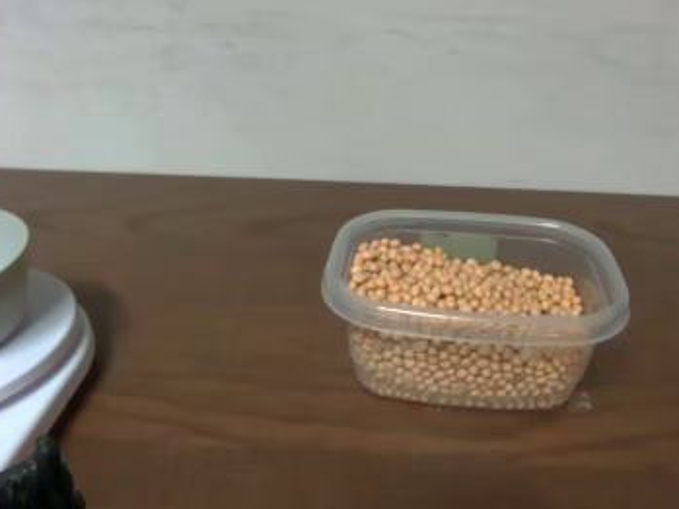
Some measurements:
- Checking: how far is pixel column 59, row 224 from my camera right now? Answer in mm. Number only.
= 554
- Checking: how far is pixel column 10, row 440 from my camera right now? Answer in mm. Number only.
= 304
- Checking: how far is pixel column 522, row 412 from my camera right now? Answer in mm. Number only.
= 349
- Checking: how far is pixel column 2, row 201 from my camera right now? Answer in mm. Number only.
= 593
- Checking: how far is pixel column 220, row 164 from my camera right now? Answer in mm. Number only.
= 640
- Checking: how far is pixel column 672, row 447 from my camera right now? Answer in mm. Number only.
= 324
